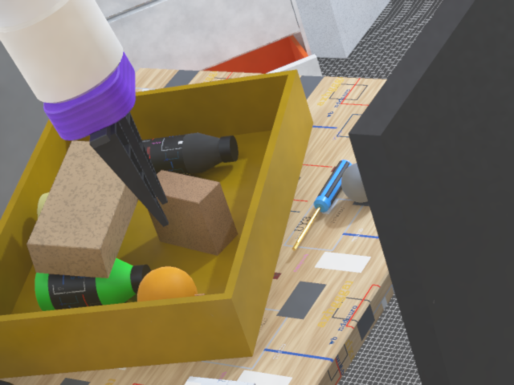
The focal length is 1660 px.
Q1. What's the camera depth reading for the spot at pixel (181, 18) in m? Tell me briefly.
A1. I'd estimate 2.92 m.

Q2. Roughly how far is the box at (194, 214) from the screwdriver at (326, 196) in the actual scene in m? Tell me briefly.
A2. Around 0.14 m, point to point.

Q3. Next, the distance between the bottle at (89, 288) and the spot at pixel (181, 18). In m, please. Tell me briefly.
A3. Somewhere around 1.28 m.

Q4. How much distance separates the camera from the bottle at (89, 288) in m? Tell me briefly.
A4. Close to 1.71 m.

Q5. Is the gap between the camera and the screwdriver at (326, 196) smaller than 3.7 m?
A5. yes

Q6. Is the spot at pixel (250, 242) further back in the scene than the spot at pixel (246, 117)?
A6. no

